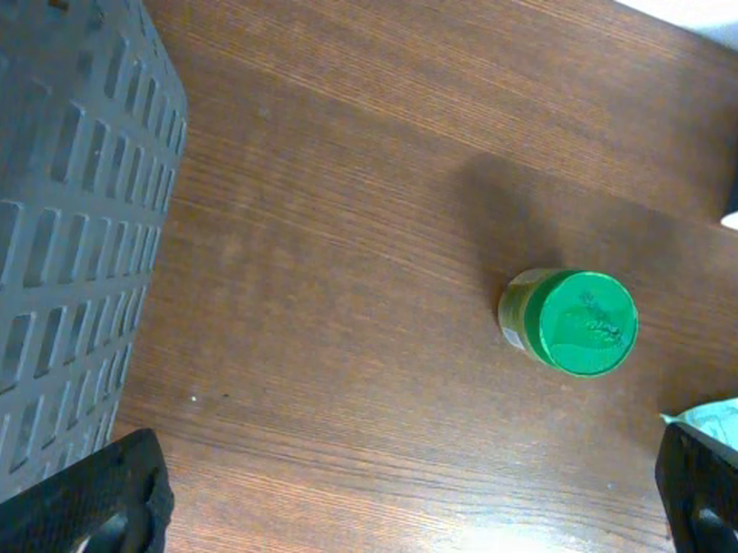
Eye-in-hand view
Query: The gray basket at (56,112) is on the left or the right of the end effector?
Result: Left
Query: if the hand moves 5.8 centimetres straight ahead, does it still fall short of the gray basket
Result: Yes
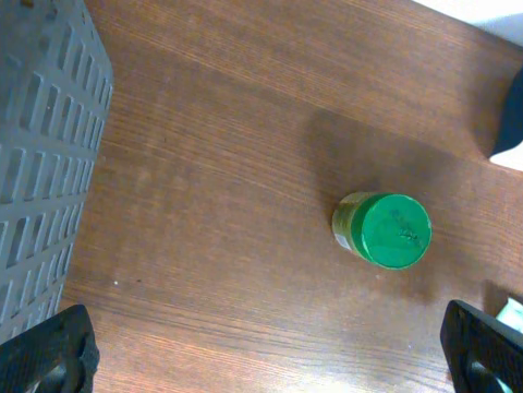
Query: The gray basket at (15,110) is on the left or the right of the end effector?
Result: Left
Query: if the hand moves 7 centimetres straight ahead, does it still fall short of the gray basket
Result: Yes
